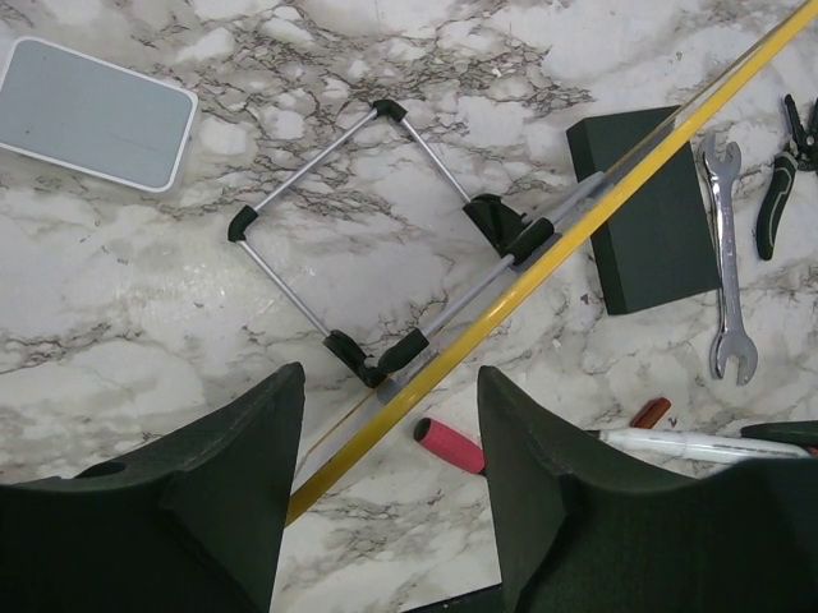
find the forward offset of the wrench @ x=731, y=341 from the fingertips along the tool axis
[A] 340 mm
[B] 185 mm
B

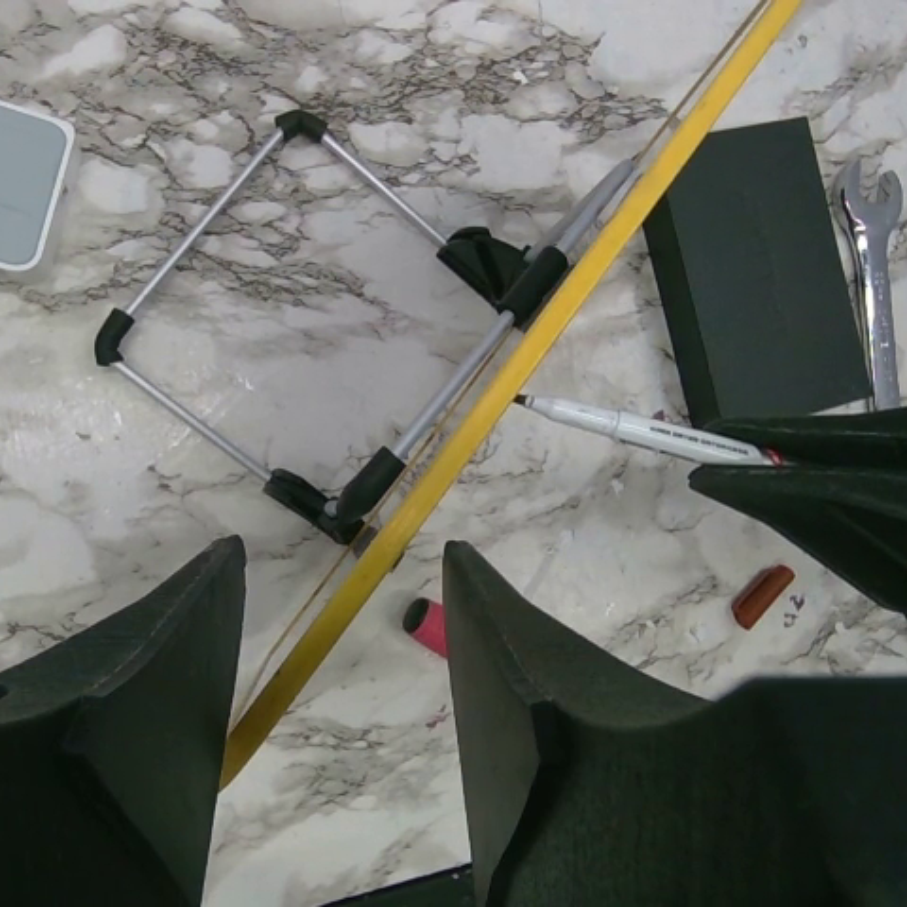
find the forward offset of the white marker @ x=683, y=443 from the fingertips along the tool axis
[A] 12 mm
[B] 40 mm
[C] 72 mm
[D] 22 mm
C

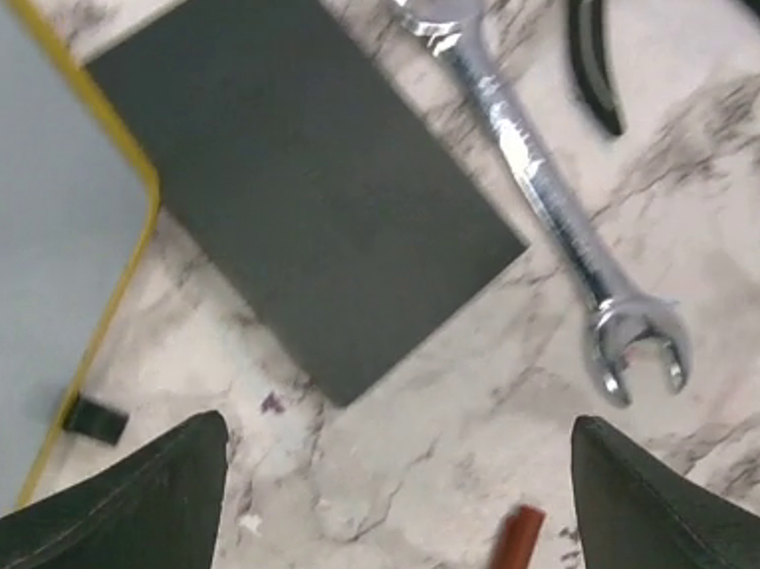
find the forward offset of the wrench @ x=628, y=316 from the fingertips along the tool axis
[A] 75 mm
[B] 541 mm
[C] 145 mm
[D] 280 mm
C

